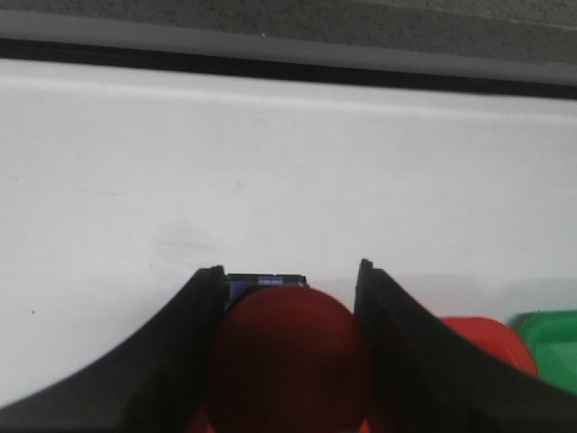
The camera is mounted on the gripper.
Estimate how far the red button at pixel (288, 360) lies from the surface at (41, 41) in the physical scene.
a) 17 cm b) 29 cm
b
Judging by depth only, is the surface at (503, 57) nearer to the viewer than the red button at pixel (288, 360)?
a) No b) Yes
a
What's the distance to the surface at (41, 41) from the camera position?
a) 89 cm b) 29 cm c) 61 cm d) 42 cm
b
